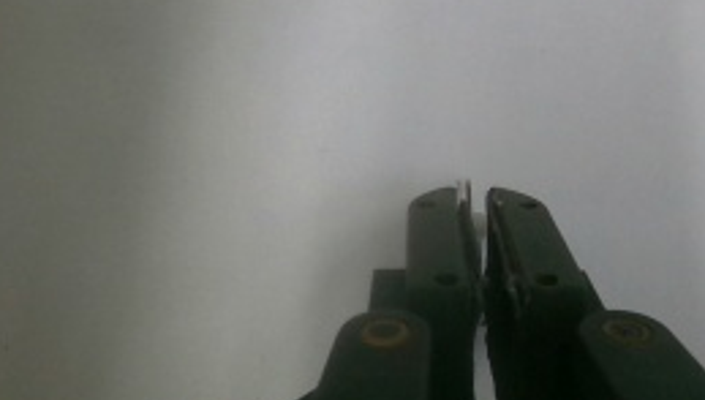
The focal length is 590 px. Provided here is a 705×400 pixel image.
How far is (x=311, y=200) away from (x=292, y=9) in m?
0.041

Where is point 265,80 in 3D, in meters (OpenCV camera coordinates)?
(-0.017, -0.024, 0.119)

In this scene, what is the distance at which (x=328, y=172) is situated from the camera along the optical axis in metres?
0.114

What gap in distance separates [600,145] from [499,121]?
2.1cm

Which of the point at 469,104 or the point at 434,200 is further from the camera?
the point at 469,104

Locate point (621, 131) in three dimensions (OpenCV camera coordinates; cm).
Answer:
(5.6, -1.4, 11.7)

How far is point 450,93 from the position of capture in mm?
119

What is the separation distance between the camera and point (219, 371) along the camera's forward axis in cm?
10.5

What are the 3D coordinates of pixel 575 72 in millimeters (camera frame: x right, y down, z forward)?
(47, -27, 120)

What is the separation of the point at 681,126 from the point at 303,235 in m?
0.082

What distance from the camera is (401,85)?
119mm

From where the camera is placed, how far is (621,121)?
118 mm

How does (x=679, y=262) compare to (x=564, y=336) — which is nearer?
(x=564, y=336)

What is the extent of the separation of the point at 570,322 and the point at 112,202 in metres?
0.083

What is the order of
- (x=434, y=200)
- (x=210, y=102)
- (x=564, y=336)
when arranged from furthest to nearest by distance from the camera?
(x=210, y=102), (x=434, y=200), (x=564, y=336)

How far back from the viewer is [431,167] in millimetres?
115

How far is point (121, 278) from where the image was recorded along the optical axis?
0.109 metres

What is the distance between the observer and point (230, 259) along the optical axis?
0.361 ft

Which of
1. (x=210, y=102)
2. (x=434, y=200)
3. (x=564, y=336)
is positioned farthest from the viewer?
(x=210, y=102)

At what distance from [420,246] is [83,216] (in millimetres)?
65

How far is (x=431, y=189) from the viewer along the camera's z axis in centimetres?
11.4

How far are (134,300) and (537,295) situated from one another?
0.072 metres
